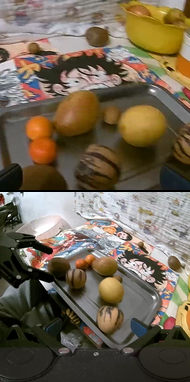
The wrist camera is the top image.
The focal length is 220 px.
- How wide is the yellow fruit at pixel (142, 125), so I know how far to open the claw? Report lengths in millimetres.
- Roughly 59 mm.
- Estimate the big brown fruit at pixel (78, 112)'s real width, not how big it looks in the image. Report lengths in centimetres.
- Roughly 6.4 cm.
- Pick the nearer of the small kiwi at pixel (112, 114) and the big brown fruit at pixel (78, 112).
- The big brown fruit.
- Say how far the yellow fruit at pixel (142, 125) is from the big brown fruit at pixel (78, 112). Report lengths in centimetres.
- Roughly 8.0 cm.
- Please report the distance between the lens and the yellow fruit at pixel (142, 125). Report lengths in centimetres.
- Roughly 25.6 cm.
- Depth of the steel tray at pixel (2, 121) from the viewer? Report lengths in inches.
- Roughly 11.4 in.
